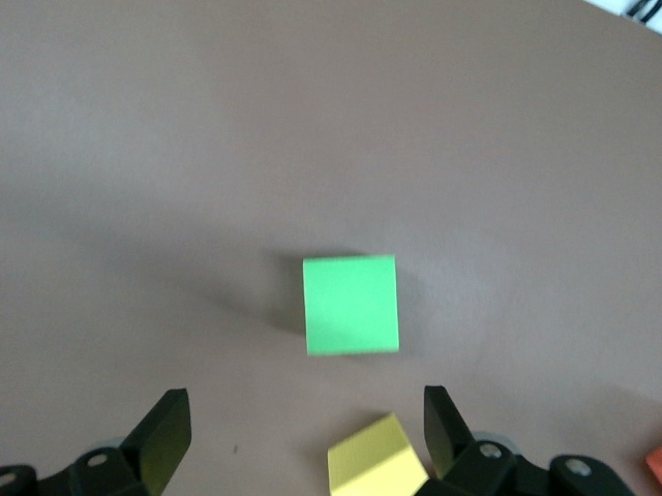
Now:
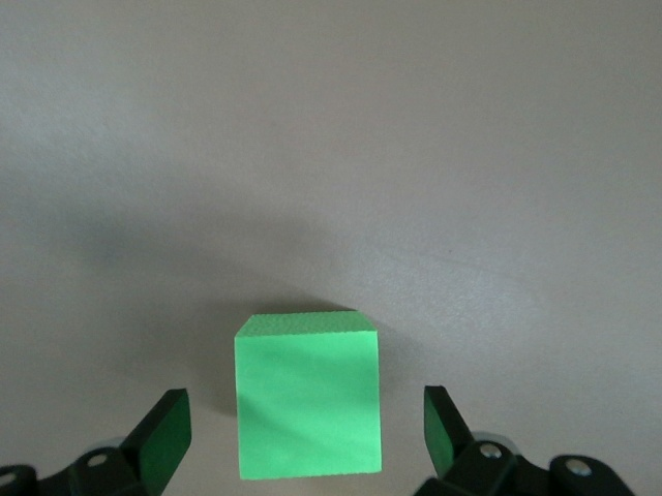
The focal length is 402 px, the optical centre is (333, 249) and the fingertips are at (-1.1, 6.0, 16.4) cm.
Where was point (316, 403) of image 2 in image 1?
[355, 305]
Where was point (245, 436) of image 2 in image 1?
[310, 327]
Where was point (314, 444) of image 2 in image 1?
[355, 332]
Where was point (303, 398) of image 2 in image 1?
[347, 302]
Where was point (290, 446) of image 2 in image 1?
[339, 333]
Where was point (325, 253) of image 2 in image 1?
[355, 217]
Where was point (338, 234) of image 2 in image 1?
[365, 203]
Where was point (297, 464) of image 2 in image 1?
[344, 344]
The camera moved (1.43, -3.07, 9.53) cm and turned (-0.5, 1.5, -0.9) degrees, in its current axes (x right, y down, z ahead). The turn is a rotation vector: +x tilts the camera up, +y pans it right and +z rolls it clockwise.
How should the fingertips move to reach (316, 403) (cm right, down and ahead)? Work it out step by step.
Match in image 1: (355, 305)
Lens distortion: small
With the camera's turn undone = (355, 305) rotated by (0.5, -1.5, 0.9) degrees = (344, 302)
Disparity in y = 302 - 403 = -101 px
Pixels from centre = 302 - 249 = 53 px
Depth = (focal length * move down - pixels from centre * move ahead) / disparity = (402 * (-3.07) - 53 * 9.53) / (-101) = (-1234.14 - 505.09) / (-101) = -1739.23 / (-101) = 17.2 cm
Right of the camera = (x - centre x) * depth / focal length = (316 - 333) * 17.2 / 402 = -0.7 cm
Down from the camera = (y - centre y) * depth / focal length = (403 - 249) * 17.2 / 402 = 6.6 cm
Offset = (right, down, depth) - fingertips = (-0.7, 6.6, 17.2) - (-1.1, 6.0, 16.4) = (0.4, 0.6, 0.8) cm
Is that point where the fingertips would close? maybe
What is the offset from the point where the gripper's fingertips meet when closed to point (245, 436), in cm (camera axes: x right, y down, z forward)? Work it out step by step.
Match in image 1: (310, 327)
Lens distortion: small
With the camera's turn undone = (310, 327) rotated by (0.5, -1.5, 0.9) degrees = (298, 323)
Disparity in y = 323 - 436 = -113 px
Pixels from centre = 323 - 249 = 74 px
Depth = (focal length * move down - pixels from centre * move ahead) / disparity = (402 * (-3.07) - 74 * 9.53) / (-113) = (-1234.14 - 705.22) / (-113) = -1939.36 / (-113) = 17.2 cm
Right of the camera = (x - centre x) * depth / focal length = (245 - 333) * 17.2 / 402 = -3.8 cm
Down from the camera = (y - centre y) * depth / focal length = (436 - 249) * 17.2 / 402 = 8.0 cm
Offset = (right, down, depth) - fingertips = (-3.8, 8.0, 17.2) - (-1.1, 6.0, 16.4) = (-2.7, 2.0, 0.8) cm
Is that point where the fingertips would close? no
